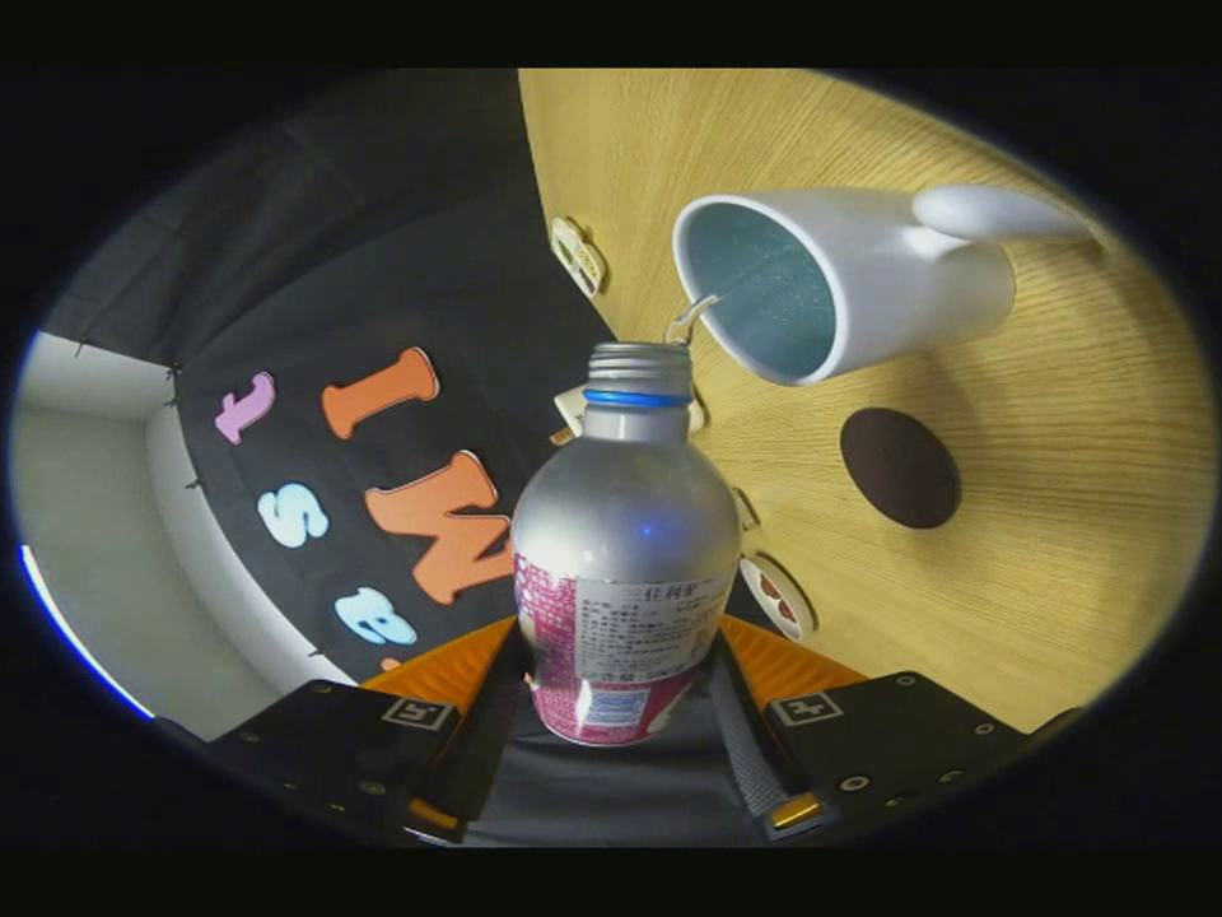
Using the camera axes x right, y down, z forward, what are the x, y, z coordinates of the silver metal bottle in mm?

(6, 15, 96)

